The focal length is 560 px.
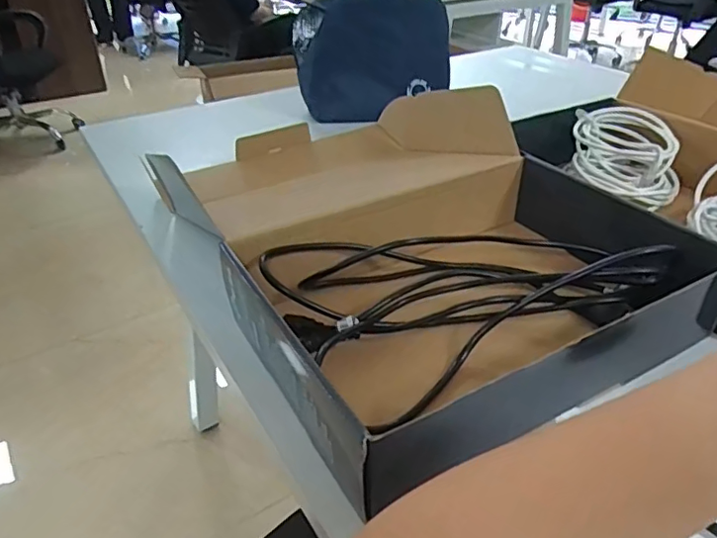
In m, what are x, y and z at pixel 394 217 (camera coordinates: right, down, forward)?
(0.035, -0.051, 0.543)

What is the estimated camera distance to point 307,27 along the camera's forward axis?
933 mm

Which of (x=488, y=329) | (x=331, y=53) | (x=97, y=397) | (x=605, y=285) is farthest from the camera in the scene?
(x=97, y=397)

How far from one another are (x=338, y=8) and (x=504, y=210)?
17.32 inches

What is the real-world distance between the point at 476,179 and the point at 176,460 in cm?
110.2

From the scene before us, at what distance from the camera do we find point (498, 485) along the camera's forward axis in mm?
226

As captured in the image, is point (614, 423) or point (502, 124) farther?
point (502, 124)

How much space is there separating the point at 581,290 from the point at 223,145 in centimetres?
67.5

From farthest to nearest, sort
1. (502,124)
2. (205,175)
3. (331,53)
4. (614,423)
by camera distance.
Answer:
1. (331,53)
2. (205,175)
3. (502,124)
4. (614,423)

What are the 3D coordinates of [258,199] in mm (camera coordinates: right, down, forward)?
(-118, -82, 658)

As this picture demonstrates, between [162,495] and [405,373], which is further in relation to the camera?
[162,495]

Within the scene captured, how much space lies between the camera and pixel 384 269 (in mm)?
556

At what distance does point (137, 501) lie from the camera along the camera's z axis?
1305mm

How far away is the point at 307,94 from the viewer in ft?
3.073

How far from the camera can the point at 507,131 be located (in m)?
0.606

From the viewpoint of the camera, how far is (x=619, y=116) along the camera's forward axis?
701mm

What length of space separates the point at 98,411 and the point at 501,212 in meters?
1.348

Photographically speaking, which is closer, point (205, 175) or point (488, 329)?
point (488, 329)

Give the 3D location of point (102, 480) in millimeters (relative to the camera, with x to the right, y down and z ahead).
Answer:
(-582, 480, 1267)

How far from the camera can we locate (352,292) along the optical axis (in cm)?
54.1

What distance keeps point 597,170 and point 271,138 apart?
430mm

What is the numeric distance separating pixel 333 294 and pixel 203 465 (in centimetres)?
101.8

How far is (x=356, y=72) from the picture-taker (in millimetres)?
875
